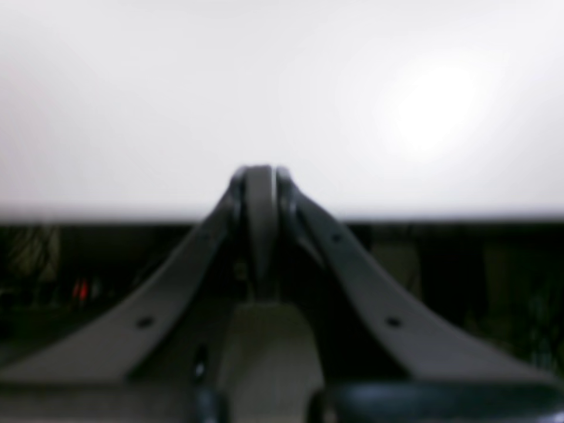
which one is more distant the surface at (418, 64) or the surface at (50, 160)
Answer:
The surface at (418, 64)
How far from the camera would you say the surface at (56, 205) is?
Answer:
Roughly 0.149 metres
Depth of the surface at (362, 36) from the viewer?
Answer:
Roughly 0.177 metres
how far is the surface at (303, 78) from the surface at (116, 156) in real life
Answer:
Roughly 0.103 metres
